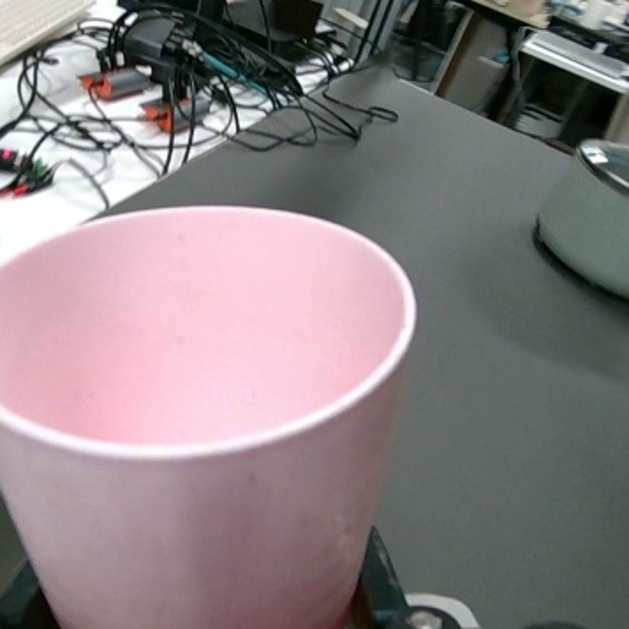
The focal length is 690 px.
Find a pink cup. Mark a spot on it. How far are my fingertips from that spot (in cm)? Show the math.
Where the fingertips would meet: at (214, 588), depth ≈ 16.4 cm
Pink cup: at (178, 374), depth ≈ 14.6 cm
Ahead = object depth - fingertip depth = 14.6 - 16.4 = -1.8 cm
Right of the fingertips ≈ -0.6 cm
Down from the fingertips ≈ -5.3 cm
Distance = √(ahead² + right² + down²) = √((-1.8)² + (-0.6)² + (-5.3)²) = 5.6 cm
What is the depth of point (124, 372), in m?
0.142
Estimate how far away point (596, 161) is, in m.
0.903
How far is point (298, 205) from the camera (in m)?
0.883
